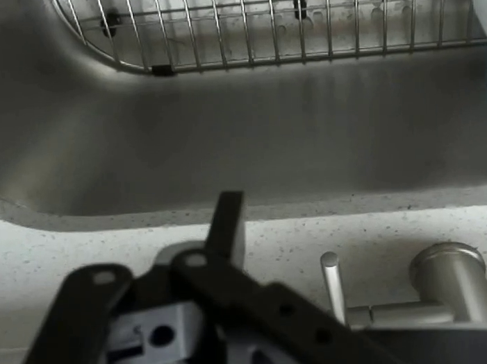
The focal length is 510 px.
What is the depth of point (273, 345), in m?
0.084
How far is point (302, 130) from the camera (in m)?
0.437
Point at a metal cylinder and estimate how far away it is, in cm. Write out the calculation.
Location: (448, 269)
Endpoints: (420, 297), (486, 277)
Apparent span = sqrt((486 - 420)^2 + (297 - 277)^2) = 69 px
Actual span ≈ 4.5 cm
Depth = focal length * actual span / apparent span = 510 * 4.5 / 69 = 33.3 cm
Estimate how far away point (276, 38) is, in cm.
51.7
